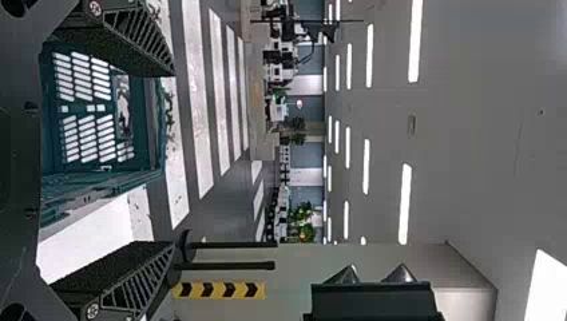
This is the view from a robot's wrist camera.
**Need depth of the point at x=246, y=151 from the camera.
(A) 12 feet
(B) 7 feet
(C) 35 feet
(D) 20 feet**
D

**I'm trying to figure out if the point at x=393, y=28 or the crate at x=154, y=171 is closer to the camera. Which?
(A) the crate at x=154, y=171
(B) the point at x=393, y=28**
A

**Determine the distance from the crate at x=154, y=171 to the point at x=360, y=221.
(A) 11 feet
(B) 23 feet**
B

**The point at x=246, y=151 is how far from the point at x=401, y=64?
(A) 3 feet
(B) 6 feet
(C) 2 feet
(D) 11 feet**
D

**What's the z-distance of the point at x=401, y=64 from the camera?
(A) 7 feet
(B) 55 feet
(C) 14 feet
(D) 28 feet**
C

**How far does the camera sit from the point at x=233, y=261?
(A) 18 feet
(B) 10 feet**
B

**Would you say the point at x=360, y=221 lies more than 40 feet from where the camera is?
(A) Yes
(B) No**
B

